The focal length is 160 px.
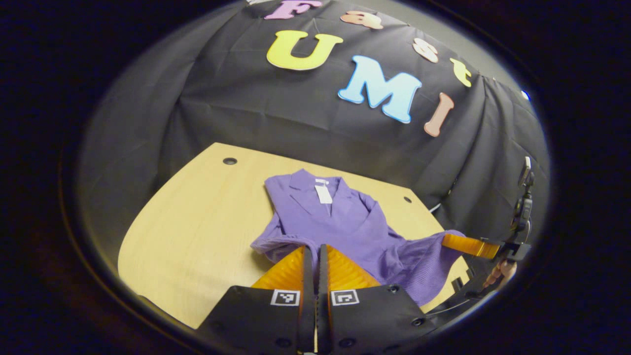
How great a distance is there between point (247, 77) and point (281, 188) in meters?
0.689

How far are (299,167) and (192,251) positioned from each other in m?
0.581

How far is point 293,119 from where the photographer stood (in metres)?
0.718

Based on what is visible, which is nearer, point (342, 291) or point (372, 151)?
point (342, 291)

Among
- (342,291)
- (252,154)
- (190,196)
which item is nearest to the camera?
(342,291)

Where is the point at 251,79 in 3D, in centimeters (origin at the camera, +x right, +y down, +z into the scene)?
(-32.9, -58.9, 60.8)

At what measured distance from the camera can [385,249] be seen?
36.7 centimetres

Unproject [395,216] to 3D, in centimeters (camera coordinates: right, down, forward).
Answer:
(32.9, 17.2, 57.6)

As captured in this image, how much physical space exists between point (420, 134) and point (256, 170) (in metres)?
0.891

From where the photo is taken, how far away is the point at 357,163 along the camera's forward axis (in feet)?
2.744

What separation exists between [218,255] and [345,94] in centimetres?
83.2

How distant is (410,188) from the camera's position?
92.4 cm

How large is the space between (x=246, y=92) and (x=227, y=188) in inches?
23.11

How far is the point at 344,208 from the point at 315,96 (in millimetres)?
591

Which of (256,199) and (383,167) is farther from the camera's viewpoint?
(383,167)

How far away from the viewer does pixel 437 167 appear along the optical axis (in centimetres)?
82.3

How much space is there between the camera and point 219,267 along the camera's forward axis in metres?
0.223

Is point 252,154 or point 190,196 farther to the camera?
point 252,154

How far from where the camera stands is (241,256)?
0.268 meters

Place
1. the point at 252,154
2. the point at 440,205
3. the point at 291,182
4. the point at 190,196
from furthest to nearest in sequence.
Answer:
the point at 440,205, the point at 252,154, the point at 291,182, the point at 190,196

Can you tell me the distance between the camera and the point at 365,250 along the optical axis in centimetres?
35.6

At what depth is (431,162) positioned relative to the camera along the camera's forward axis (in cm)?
81.6

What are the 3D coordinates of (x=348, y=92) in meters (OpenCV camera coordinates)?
(0.160, -0.478, 0.637)
